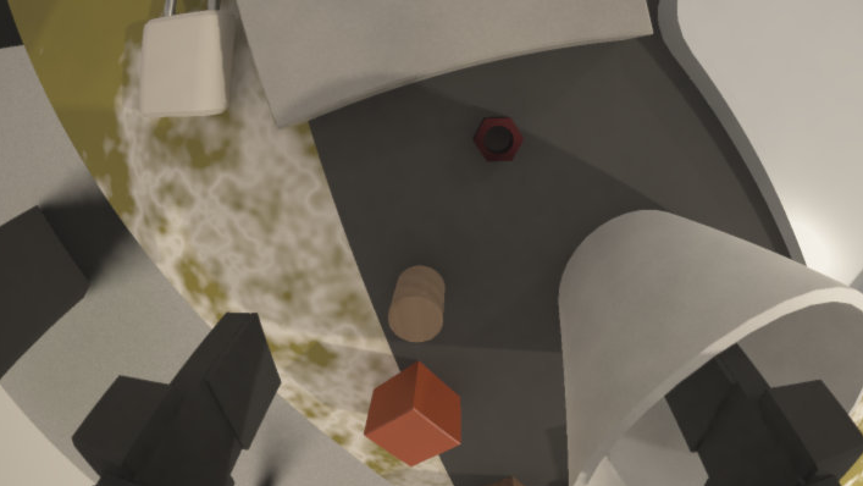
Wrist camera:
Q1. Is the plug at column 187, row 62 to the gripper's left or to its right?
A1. Left

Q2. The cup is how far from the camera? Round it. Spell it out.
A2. Seven centimetres

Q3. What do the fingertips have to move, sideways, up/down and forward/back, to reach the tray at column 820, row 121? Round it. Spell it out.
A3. Right: fourteen centimetres, up: seven centimetres and forward: five centimetres

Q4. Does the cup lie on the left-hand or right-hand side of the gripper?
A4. Right

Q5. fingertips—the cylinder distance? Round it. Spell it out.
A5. Three centimetres

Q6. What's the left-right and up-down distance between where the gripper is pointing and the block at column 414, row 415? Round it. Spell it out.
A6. Left: two centimetres and down: four centimetres

